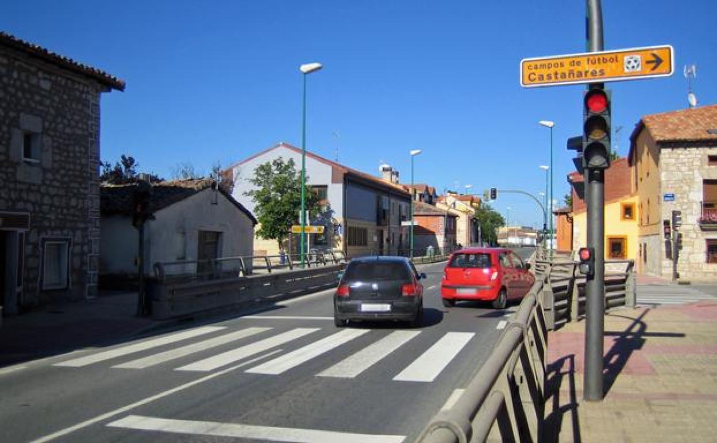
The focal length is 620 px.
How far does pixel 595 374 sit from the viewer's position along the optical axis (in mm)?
6488

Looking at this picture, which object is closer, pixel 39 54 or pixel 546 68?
pixel 546 68

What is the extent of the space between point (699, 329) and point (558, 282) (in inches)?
106

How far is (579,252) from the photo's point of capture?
6621mm

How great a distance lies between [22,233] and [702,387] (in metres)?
14.5

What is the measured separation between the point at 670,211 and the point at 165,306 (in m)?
29.1

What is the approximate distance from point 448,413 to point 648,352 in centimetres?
779

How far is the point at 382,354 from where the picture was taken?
9789 millimetres

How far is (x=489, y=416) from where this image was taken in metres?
2.94

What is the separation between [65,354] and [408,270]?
661cm

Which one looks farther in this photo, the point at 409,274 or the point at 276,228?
the point at 276,228

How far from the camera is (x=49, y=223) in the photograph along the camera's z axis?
1598 cm

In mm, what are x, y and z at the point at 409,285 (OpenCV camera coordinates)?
(1049, 1307, 12711)

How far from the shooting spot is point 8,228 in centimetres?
1443

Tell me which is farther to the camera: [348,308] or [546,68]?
[348,308]

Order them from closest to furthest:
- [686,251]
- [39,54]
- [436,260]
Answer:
[39,54]
[686,251]
[436,260]

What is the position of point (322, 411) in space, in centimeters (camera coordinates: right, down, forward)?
(-37, 196, 644)

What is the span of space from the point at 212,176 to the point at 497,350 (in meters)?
51.6

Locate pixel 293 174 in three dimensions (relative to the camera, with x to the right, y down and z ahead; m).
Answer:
(-4.48, -3.26, 42.78)

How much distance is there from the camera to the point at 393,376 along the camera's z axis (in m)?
8.12

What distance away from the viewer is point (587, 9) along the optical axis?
6.90 meters

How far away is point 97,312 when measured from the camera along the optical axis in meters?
15.1

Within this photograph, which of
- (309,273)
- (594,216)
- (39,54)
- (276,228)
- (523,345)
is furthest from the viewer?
(276,228)
